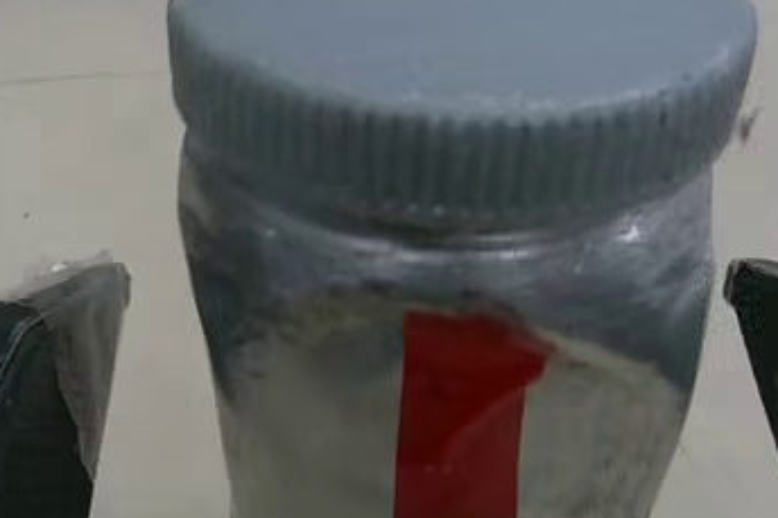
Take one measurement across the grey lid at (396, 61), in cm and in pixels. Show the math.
True span ≈ 4.1 cm
Endpoints: (170, 50), (744, 79)
Apparent span = sqrt((744 - 170)^2 + (79 - 50)^2) = 575 px
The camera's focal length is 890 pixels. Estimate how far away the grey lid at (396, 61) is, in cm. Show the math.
Distance from the camera = focal length * true span / apparent span = 890 * 4.1 / 575 = 6.3 cm
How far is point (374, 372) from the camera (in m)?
0.066
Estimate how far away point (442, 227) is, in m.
0.059
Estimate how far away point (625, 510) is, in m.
0.094
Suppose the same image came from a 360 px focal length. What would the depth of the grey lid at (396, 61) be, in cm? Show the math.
Distance from the camera = focal length * true span / apparent span = 360 * 4.1 / 575 = 2.6 cm
